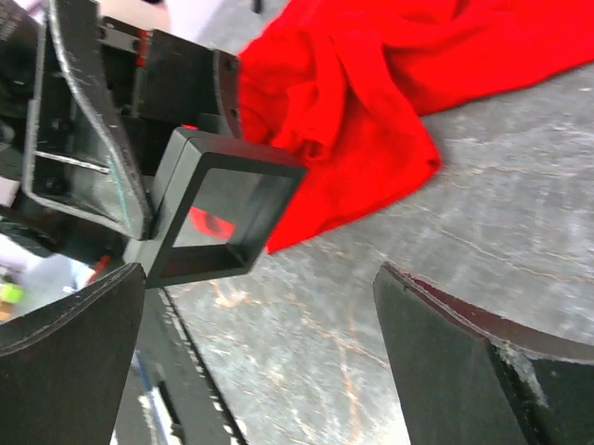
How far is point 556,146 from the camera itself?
0.767 ft

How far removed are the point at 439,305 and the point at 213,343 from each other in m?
0.27

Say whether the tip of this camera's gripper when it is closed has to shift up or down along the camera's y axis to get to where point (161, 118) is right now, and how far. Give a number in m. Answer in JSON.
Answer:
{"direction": "up", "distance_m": 0.081}

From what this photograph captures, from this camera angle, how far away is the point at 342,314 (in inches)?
10.69

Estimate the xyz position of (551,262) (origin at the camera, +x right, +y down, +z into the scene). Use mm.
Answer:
(126, 20, 210)

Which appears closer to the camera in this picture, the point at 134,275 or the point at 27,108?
the point at 134,275

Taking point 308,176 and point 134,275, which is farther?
point 308,176

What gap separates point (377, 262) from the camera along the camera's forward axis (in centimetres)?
27.2

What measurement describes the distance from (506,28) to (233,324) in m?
0.29

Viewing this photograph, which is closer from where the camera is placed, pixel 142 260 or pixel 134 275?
pixel 134 275

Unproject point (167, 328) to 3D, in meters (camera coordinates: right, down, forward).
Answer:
(-0.127, 0.104, 0.383)

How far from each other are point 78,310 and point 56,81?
5.57 inches

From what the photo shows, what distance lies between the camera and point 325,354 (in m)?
0.27

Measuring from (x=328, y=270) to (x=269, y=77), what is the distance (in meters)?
0.20

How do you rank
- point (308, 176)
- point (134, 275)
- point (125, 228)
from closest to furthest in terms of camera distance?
point (134, 275), point (125, 228), point (308, 176)

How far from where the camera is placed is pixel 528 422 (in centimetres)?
6.7

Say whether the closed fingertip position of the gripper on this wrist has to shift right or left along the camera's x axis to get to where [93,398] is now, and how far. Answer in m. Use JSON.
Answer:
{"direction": "left", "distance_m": 0.038}

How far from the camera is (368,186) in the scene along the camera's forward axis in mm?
299

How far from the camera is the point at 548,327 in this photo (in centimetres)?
19.9

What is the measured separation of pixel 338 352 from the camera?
0.854 ft

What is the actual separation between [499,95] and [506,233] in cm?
9.8

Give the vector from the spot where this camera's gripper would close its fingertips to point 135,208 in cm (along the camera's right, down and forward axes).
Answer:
(-5.1, -2.3, 1.0)

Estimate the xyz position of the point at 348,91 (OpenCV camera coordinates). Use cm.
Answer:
(4.2, -11.0, 34.0)

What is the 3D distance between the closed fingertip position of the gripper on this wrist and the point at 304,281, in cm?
15.8

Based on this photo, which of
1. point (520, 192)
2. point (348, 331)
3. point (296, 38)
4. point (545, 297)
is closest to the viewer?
point (545, 297)

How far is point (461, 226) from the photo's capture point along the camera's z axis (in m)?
0.25

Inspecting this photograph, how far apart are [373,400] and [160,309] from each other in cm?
25.4
